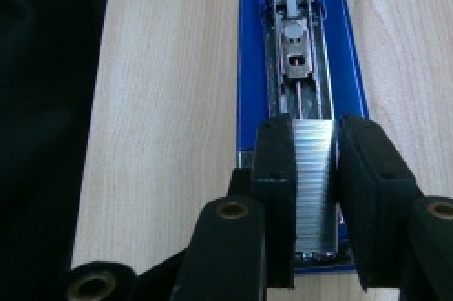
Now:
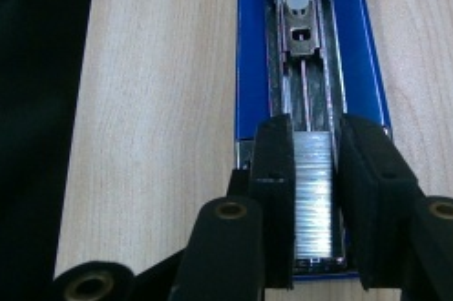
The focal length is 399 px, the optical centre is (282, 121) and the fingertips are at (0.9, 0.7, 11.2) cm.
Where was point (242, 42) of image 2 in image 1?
[243, 63]
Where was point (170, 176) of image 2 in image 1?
[177, 182]
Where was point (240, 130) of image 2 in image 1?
[241, 141]
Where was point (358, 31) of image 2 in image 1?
[346, 56]
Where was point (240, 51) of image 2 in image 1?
[241, 71]
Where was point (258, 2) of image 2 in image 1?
[258, 28]
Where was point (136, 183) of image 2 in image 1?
[146, 188]
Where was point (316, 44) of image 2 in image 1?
[310, 69]
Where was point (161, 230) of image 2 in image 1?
[169, 231]
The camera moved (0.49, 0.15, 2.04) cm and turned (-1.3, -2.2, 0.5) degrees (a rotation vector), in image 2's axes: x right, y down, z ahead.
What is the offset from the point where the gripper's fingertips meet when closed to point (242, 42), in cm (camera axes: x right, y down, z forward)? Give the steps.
Match in image 1: (243, 63)
Lens distortion: small
With the camera's turn undone = (243, 63) rotated by (1.3, 2.2, -0.5) degrees = (258, 54)
Disparity in x = 258 − 242 = 16 px
Pixels from centre = 258 − 282 = -24 px
Depth = (focal length × move right − pixels from centre × move ahead) / disparity = (399 × 0.49 − (-24) × 2.04) / 16 = (195.51 − (-48.96)) / 16 = 244.47 / 16 = 15.3 cm
Right of the camera = (x − centre x) × depth / focal length = (242 − 282) × 15.3 / 399 = -1.5 cm
Down from the camera = (y − centre y) × depth / focal length = (42 − 121) × 15.3 / 399 = -3.0 cm
From the fingertips = (right, down, depth) − fingertips = (-1.5, -3.0, 15.3) − (0.9, 0.7, 11.2) = (-2.4, -3.7, 4.1) cm
Would the fingertips close on that exact spot? no
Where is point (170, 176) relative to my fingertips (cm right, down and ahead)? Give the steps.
Match in image 1: (177, 182)
Lens distortion: small
With the camera's turn undone = (177, 182) rotated by (1.3, 2.2, -0.5) degrees = (194, 173)
Disparity in x = 194 − 170 = 24 px
Pixels from centre = 194 − 282 = -88 px
Depth = (focal length × move right − pixels from centre × move ahead) / disparity = (399 × 0.49 − (-88) × 2.04) / 24 = (195.51 − (-179.52)) / 24 = 375.03 / 24 = 15.6 cm
Right of the camera = (x − centre x) × depth / focal length = (170 − 282) × 15.6 / 399 = -4.4 cm
Down from the camera = (y − centre y) × depth / focal length = (176 − 121) × 15.6 / 399 = 2.2 cm
From the fingertips = (right, down, depth) − fingertips = (-4.4, 2.2, 15.6) − (0.9, 0.7, 11.2) = (-5.3, 1.5, 4.4) cm
Would the fingertips close on that exact spot? no
